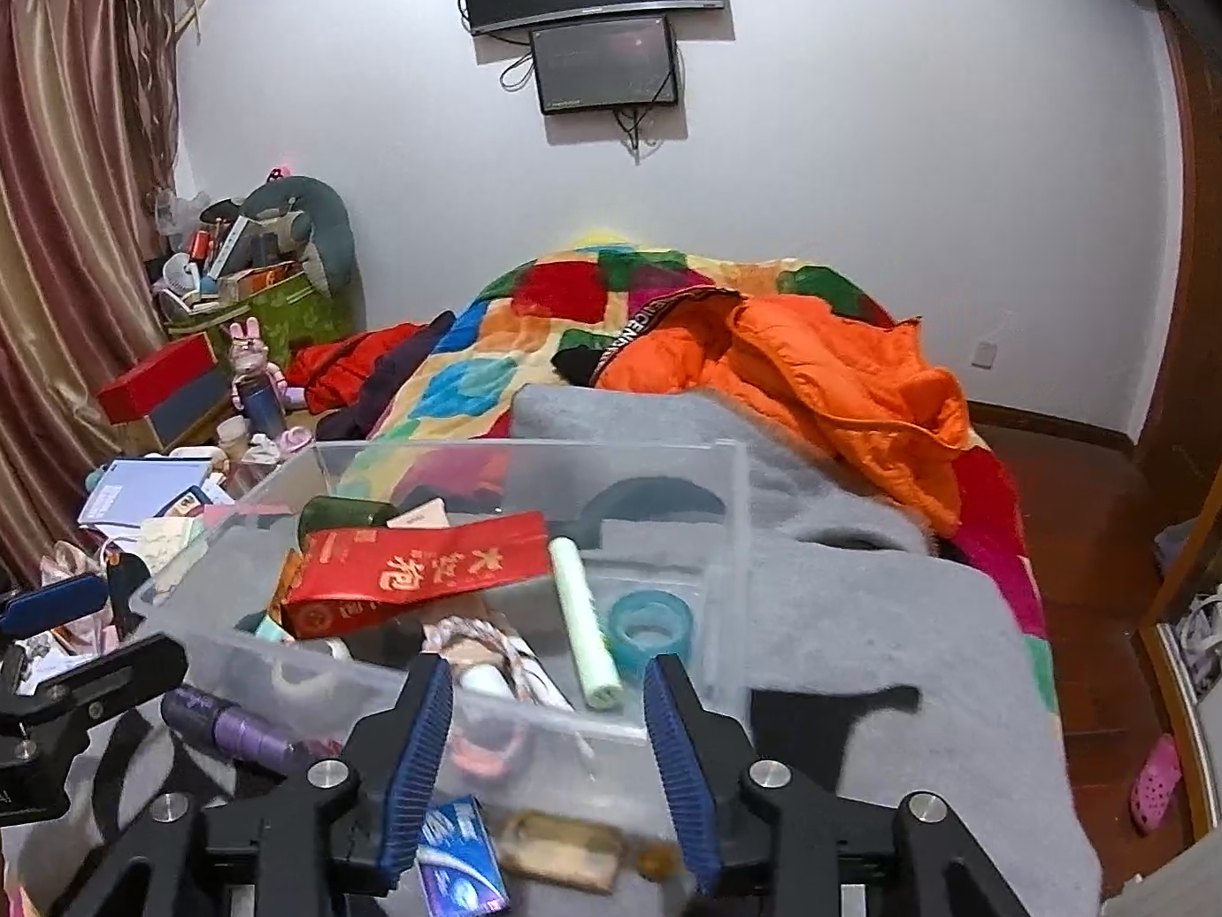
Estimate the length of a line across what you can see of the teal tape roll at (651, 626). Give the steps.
Actual size ≈ 3.9 cm
Edge pixels: (609, 649), (692, 614)
Size in pixels = √((692 - 609)² + (649 - 614)²) = 90 px
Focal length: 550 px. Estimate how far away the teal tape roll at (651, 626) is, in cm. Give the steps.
Distance from the camera = focal length · actual size / size in pixels = 550 · 3.9 / 90 = 23.8 cm
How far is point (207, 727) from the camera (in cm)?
20.1
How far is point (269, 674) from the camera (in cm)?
17.7
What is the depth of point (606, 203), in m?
1.439
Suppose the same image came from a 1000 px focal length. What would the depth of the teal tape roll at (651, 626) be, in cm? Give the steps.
Distance from the camera = focal length · actual size / size in pixels = 1000 · 3.9 / 90 = 43.3 cm
